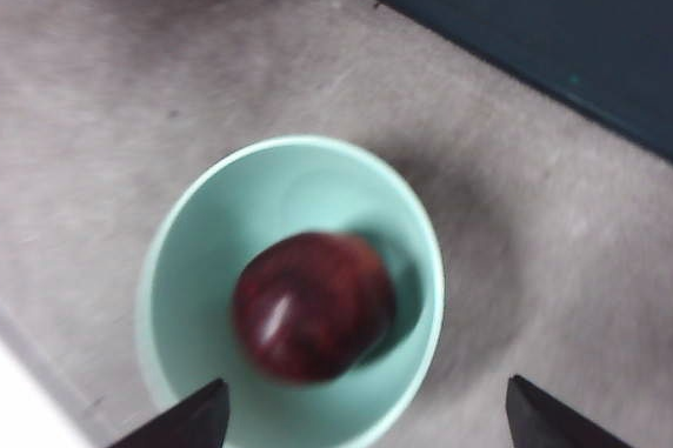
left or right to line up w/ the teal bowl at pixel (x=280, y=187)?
Left
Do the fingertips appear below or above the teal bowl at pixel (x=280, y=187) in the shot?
Below
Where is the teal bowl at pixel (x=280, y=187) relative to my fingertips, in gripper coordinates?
Left by 3.5 centimeters, then up by 2.5 centimeters, then forward by 10.6 centimeters
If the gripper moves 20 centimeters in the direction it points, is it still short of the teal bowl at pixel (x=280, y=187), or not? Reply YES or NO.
NO
